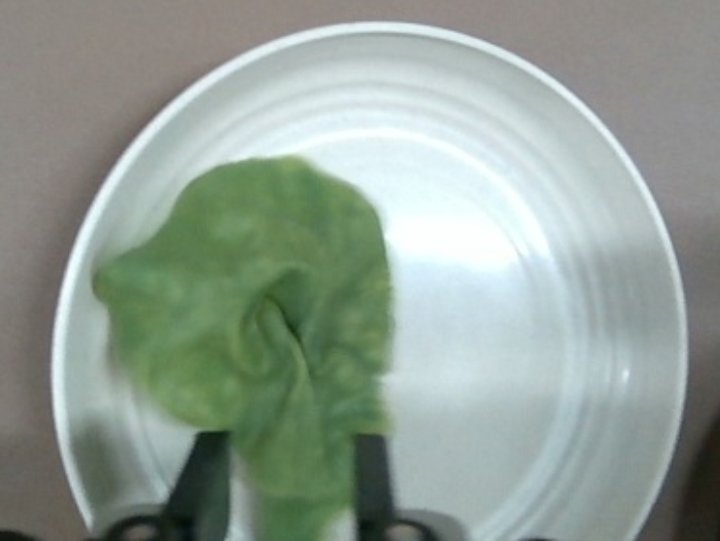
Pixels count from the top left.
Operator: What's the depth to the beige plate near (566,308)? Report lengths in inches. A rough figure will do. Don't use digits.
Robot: ten inches
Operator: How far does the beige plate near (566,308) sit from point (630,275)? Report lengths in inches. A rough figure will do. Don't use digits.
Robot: one inch
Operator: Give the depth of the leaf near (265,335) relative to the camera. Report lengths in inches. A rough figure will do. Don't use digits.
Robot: eight inches
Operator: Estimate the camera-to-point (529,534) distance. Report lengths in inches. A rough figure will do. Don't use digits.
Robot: ten inches
